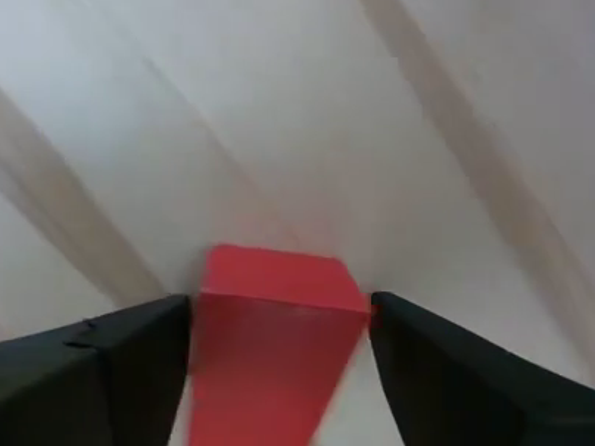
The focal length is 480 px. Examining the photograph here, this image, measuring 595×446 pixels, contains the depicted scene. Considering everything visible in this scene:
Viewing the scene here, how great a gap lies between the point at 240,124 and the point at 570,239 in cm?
8.0

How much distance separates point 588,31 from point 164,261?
10.2 centimetres

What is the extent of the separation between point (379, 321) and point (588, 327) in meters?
0.059

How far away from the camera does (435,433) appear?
3.18 inches

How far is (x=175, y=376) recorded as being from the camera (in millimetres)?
88

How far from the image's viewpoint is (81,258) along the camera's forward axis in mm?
105

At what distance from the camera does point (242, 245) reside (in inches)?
4.31

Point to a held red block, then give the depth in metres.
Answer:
(274,368), 0.097 metres

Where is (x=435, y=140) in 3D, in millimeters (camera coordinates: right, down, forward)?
(29, -18, 108)

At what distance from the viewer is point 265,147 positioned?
0.342 feet

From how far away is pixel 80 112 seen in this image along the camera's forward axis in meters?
0.097

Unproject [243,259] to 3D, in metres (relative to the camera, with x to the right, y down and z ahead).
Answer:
(-0.012, 0.008, 0.102)

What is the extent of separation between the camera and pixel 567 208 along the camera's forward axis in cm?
11.6

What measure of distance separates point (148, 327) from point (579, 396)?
6.3cm

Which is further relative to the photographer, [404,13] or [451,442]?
[404,13]

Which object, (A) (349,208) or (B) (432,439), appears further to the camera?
(A) (349,208)

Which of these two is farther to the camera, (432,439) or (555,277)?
(555,277)

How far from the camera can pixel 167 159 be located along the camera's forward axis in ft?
0.336
